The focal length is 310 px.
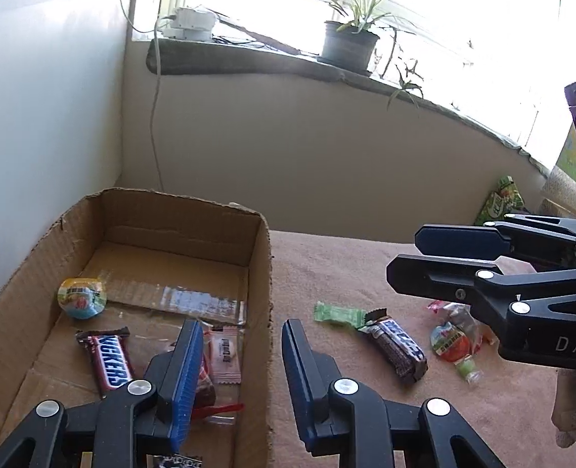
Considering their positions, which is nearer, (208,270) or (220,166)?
(208,270)

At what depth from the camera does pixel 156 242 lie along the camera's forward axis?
286 millimetres

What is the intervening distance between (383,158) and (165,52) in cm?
59.4

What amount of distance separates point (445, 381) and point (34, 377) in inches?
13.67

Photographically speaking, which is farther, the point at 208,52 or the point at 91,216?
the point at 208,52

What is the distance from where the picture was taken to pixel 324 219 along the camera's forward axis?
85.7cm

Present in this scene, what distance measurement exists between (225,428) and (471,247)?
184mm

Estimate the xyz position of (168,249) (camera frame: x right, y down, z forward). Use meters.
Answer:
(-0.117, 0.015, 0.290)

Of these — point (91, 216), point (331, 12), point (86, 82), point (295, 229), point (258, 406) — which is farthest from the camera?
point (331, 12)

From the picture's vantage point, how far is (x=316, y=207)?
0.829 m

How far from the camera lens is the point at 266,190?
0.767 metres

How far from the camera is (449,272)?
0.410 ft

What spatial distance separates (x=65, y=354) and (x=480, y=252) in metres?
0.279

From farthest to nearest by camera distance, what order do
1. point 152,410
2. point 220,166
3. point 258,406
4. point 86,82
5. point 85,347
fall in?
point 220,166 > point 86,82 > point 85,347 > point 258,406 > point 152,410

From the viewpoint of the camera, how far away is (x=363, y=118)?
72.1 centimetres

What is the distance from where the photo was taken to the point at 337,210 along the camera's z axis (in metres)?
0.852

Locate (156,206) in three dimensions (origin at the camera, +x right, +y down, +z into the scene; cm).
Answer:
(-12.1, -2.7, 26.9)

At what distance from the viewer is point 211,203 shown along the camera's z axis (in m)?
0.272

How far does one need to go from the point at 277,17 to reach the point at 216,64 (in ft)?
2.683

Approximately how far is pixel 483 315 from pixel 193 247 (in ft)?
0.839

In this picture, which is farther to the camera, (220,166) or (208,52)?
(220,166)

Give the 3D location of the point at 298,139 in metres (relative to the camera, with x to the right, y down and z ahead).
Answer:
(0.028, -0.221, 0.713)

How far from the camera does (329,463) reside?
16.6 centimetres
